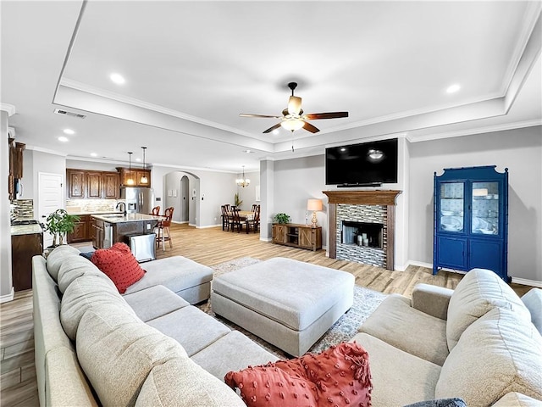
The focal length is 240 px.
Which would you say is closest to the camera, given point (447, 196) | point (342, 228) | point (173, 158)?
point (447, 196)

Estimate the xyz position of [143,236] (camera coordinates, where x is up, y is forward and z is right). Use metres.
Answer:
(-0.67, 4.94, -2.62)

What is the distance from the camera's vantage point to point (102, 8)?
1832 mm

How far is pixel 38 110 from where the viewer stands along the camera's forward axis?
3.29 meters

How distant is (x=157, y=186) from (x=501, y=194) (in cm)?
900

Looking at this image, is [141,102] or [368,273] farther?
[368,273]

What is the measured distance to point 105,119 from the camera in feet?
11.9

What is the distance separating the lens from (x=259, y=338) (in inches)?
90.5

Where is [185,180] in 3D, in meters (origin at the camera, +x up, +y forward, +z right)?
(1.16, 11.91, -4.22)

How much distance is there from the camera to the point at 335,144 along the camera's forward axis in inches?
204

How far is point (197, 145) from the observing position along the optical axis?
5.45 m

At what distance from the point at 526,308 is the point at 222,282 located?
7.67 ft

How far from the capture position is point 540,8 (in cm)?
179

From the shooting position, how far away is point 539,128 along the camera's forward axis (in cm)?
369

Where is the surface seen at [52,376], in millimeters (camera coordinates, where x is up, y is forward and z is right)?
(-560, 780, -711)

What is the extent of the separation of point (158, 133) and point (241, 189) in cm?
695

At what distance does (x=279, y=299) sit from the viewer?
2.13m

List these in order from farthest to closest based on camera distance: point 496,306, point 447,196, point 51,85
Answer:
1. point 447,196
2. point 51,85
3. point 496,306

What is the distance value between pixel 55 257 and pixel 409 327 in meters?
2.90

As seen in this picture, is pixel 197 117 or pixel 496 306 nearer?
pixel 496 306

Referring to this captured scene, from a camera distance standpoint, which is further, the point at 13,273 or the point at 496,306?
the point at 13,273

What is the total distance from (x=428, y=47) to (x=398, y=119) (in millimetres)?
2036

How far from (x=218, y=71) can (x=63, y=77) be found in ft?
6.16
